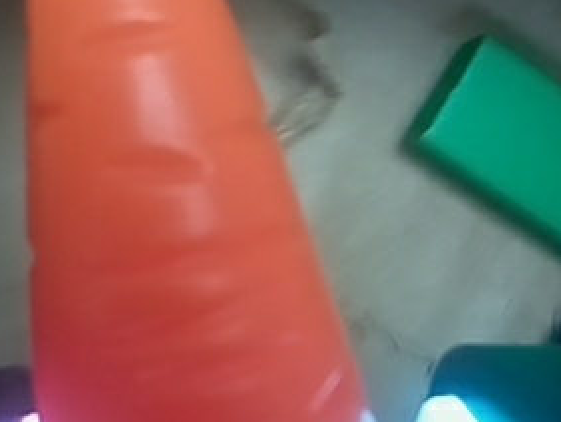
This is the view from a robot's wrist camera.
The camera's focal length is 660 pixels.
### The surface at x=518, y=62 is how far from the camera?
About 15.2cm

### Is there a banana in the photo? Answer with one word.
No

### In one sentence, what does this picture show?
A blurry close-up shows a large, shiny orange-red tapered object beside a green block on a pale, marked surface, with dark gripper parts at the bottom edge.

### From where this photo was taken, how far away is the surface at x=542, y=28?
About 15.2cm

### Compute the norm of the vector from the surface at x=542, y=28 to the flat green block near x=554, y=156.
About 2.9cm

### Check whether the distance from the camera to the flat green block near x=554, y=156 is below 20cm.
Yes

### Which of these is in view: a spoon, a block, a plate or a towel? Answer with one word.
Block

